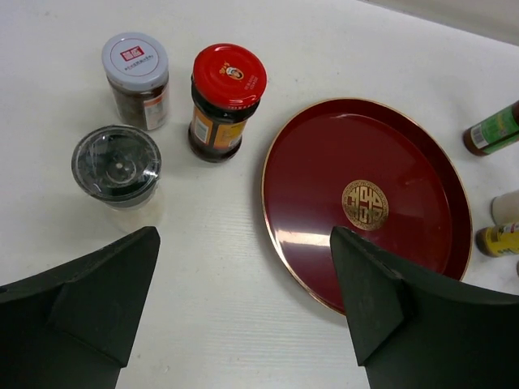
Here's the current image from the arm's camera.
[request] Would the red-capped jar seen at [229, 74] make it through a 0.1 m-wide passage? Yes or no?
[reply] yes
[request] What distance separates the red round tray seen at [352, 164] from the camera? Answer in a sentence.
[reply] The camera is 0.437 m from the red round tray seen at [352, 164].
